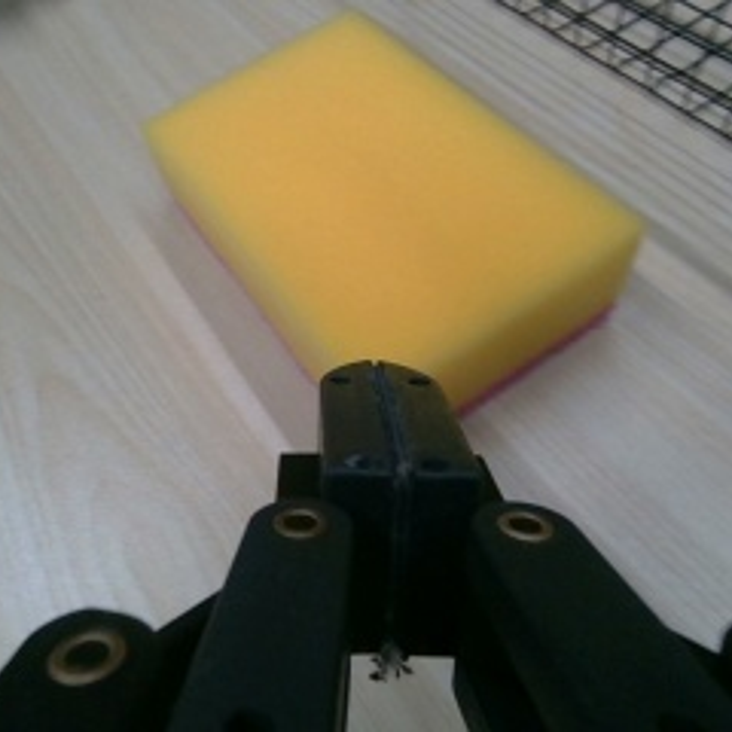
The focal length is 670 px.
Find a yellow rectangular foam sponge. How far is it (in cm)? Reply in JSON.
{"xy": [428, 251], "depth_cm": 13.8}
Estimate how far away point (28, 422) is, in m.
0.171
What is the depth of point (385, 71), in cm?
16.7
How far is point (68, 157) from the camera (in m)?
0.222
